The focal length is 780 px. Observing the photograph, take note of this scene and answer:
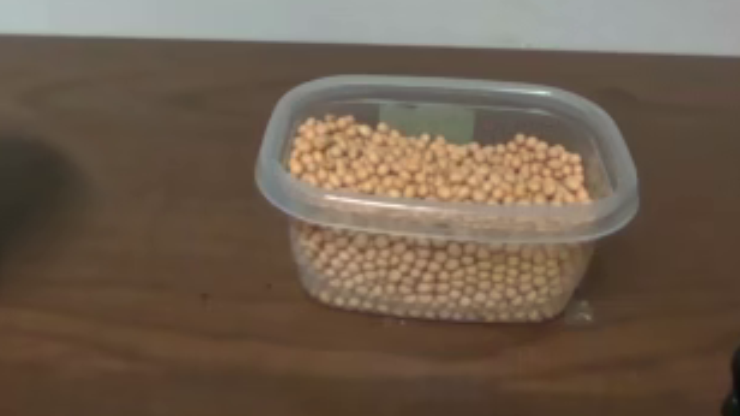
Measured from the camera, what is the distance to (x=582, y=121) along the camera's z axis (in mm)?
372

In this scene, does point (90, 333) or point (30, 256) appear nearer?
point (90, 333)

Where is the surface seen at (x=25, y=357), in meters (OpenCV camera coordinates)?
(-0.146, 0.063, 0.325)

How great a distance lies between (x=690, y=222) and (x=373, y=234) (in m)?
0.20

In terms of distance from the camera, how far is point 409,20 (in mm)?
600

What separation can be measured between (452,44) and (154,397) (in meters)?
0.39

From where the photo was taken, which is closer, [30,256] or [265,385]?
[265,385]

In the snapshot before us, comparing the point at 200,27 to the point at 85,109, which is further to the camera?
the point at 200,27

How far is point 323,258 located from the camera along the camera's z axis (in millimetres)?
335

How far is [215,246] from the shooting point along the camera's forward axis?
39.2 centimetres

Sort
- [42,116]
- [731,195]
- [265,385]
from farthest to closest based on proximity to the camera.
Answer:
1. [42,116]
2. [731,195]
3. [265,385]

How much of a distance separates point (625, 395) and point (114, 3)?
46.7cm

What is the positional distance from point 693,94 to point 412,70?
0.20 meters

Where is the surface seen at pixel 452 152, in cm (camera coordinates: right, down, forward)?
(4.0, -2.7, 38.1)

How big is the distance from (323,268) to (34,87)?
31.0 cm

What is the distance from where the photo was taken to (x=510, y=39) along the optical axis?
0.61 m

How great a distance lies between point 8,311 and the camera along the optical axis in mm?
348

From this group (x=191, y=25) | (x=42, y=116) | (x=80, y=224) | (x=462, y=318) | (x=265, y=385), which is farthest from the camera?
(x=191, y=25)

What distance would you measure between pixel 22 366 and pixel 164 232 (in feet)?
0.34

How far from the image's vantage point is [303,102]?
374 millimetres

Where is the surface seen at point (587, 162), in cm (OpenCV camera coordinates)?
(9.8, -2.1, 36.1)

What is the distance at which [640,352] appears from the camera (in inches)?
13.46

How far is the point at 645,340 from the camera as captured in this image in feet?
1.14
